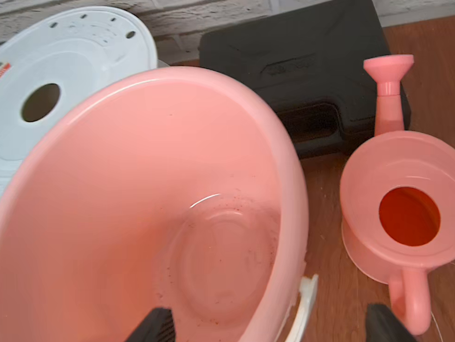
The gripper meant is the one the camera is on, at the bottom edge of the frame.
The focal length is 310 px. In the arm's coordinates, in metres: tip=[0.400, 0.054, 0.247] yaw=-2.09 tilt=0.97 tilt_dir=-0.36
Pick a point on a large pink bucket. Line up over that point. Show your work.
Large pink bucket: pixel (153, 204)
Going straight down, the gripper lands at: (328, 325)
Error right in the image ≈ -0.147 m
Error up in the image ≈ 0.092 m
Image right, in the arm's axes = (cos(yaw), sin(yaw)) = (cos(-2.09), sin(-2.09)) = (-0.496, -0.868)
Image up, in the arm's axes = (-sin(yaw), cos(yaw)) = (0.868, -0.496)
Move = error right × image right + error up × image up = -0.147 × (-0.496, -0.868) + 0.092 × (0.868, -0.496) = (0.153, 0.082) m
Target = tip + move = (0.400, 0.054) + (0.153, 0.082) = (0.553, 0.136) m
Length of the move = √(0.153² + 0.082²) = 0.174 m
Lined up already (within 0.02 m)? 0.174 ≥ 0.02, so no
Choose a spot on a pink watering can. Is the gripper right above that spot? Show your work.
Pink watering can: pixel (411, 187)
Going straight down, the gripper lands at: (328, 325)
Error right in the image ≈ 0.075 m
Error up in the image ≈ 0.083 m
Image right, in the arm's axes = (cos(yaw), sin(yaw)) = (cos(-2.09), sin(-2.09)) = (-0.496, -0.868)
Image up, in the arm's axes = (-sin(yaw), cos(yaw)) = (0.868, -0.496)
Move = error right × image right + error up × image up = 0.075 × (-0.496, -0.868) + 0.083 × (0.868, -0.496) = (0.035, -0.106) m
Target = tip + move = (0.400, 0.054) + (0.035, -0.106) = (0.435, -0.052) m
Length of the move = √(0.035² + (-0.106)²) = 0.112 m
Lined up (within 0.02 m)? 0.112 ≥ 0.02, so no
